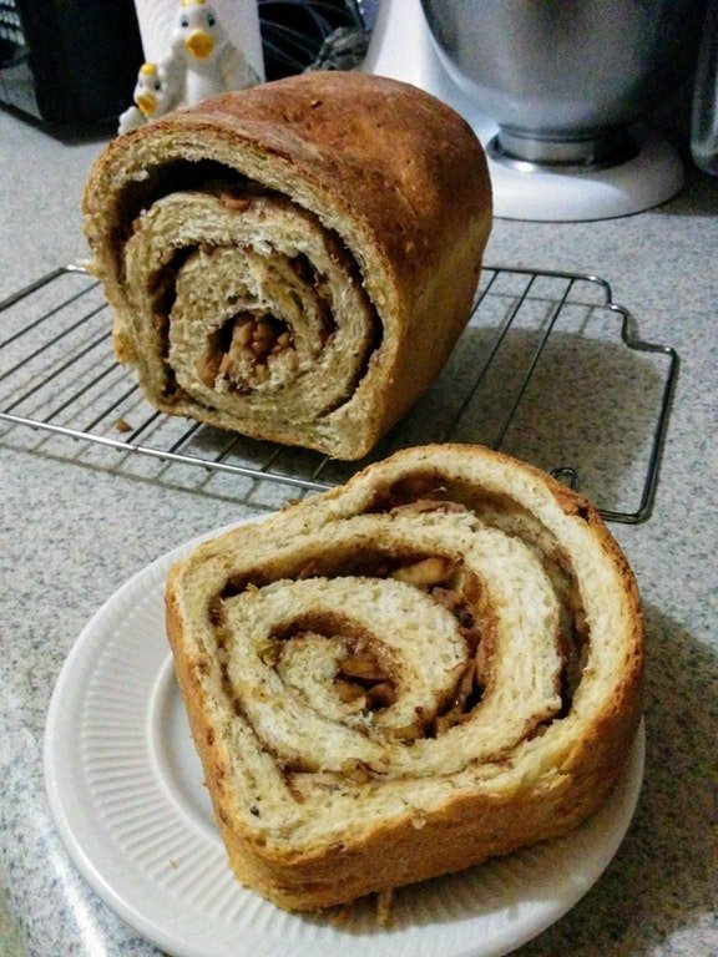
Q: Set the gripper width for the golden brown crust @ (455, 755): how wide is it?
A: 11.1 cm
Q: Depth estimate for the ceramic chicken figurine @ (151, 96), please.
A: 66.1 cm
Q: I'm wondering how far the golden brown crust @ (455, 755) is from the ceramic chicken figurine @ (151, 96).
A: 39.4 cm
